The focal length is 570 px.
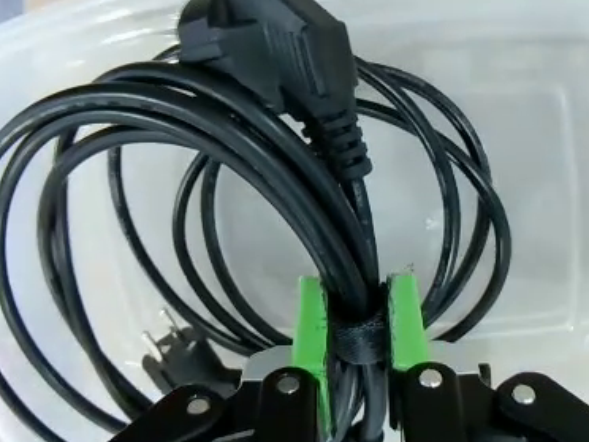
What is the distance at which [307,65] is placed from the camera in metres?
0.13

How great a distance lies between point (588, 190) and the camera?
9.17 inches

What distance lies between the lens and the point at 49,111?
0.14 metres

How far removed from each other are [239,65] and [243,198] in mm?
145

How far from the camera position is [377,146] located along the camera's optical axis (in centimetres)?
25.4

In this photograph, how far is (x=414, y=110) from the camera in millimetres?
221

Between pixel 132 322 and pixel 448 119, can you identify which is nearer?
pixel 448 119

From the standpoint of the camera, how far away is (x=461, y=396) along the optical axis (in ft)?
0.35

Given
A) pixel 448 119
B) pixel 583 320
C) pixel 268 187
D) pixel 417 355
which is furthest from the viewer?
pixel 583 320

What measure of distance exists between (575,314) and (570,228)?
44 mm

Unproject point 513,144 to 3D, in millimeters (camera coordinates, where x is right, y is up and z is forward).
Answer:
(95, 33, 236)

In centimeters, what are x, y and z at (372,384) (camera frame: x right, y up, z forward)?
(2.0, -4.4, 15.0)

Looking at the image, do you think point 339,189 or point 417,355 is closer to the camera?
point 417,355

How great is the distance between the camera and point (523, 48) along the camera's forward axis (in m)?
0.23

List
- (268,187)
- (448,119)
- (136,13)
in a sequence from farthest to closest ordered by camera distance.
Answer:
1. (448,119)
2. (136,13)
3. (268,187)

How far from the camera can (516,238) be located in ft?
0.81

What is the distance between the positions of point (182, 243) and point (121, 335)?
9.0 cm

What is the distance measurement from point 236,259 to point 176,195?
4.5cm

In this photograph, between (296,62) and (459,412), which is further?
(296,62)

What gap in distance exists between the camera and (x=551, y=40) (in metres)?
0.22

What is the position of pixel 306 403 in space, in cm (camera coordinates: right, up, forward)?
(0.2, -3.4, 10.4)

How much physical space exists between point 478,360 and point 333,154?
0.568 ft

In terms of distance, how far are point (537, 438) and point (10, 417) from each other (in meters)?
0.26
